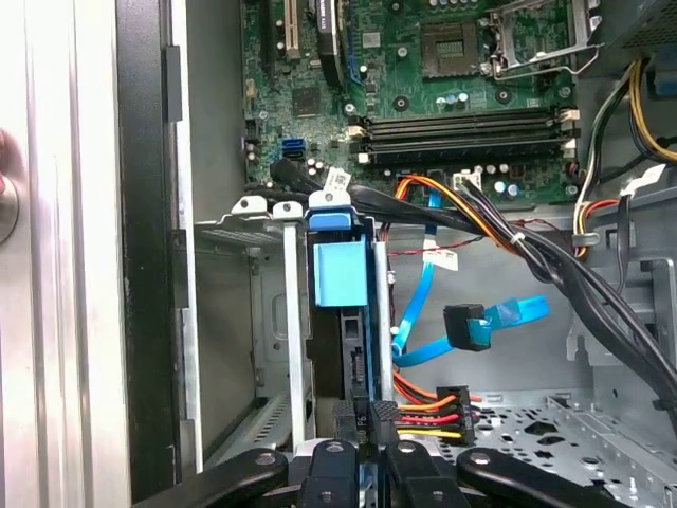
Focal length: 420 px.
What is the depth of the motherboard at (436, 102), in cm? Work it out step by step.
Real span: about 24.4 cm
Endpoints: (245, 102), (574, 102)
Span in the image = 574 - 245 = 329 px
Distance from the camera = focal length * real span / span in the image = 420 * 24.4 / 329 = 31.1 cm
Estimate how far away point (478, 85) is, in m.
0.309
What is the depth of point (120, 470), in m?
0.345
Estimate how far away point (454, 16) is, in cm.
31.1
